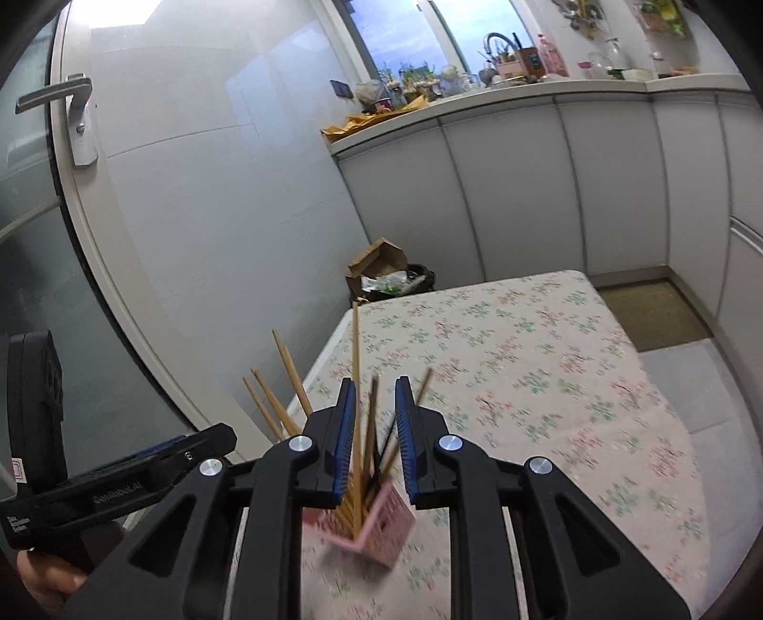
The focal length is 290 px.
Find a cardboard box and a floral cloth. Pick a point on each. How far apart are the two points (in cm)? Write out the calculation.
Cardboard box: pixel (382, 257), depth ≈ 100.0 cm
Floral cloth: pixel (539, 371), depth ≈ 38.2 cm
Offset in the image plane ≈ 35.8 cm
Depth offset = 100.0 - 38.2 = 61.8 cm
Straight-line distance = √(offset in the image plane² + depth offset²) = √(35.8² + 61.8²) = 71.4 cm
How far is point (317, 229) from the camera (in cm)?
86.0
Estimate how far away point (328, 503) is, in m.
0.067
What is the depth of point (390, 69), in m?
1.181
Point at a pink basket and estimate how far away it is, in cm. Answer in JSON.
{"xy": [385, 530], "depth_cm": 21.3}
